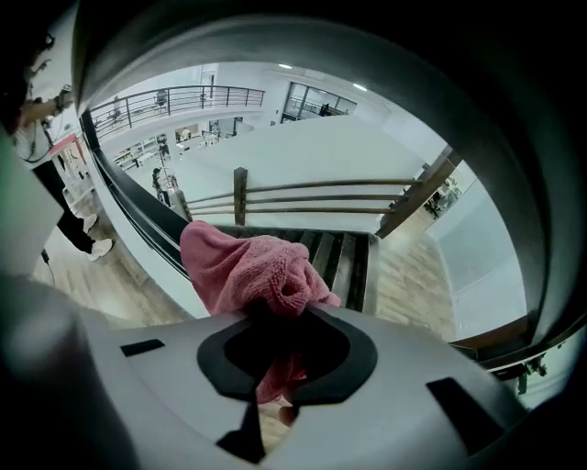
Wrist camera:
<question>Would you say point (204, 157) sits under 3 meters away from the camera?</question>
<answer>Yep</answer>
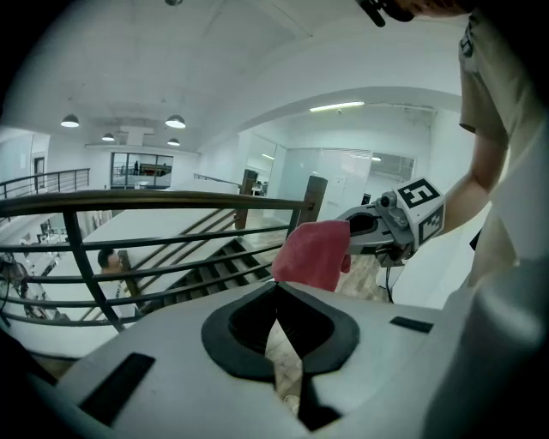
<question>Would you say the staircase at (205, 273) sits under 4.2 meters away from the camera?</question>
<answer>Yep</answer>
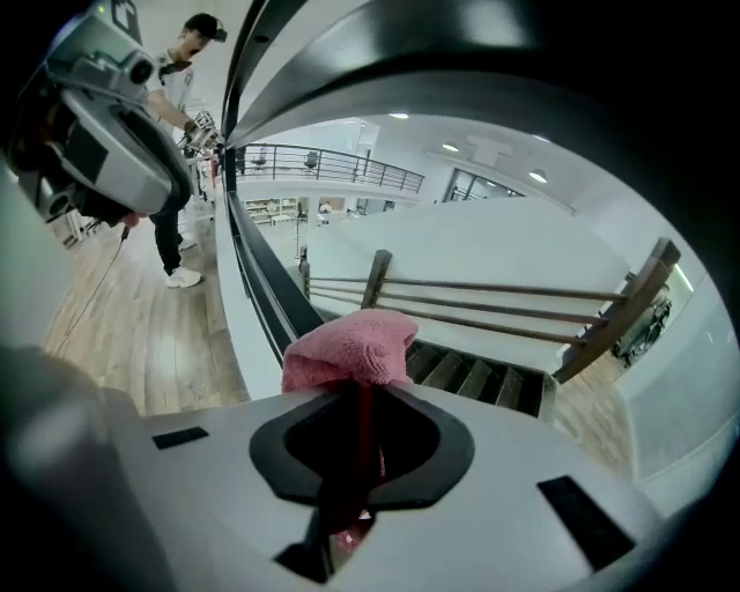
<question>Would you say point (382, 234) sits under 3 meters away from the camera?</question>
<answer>Yep</answer>
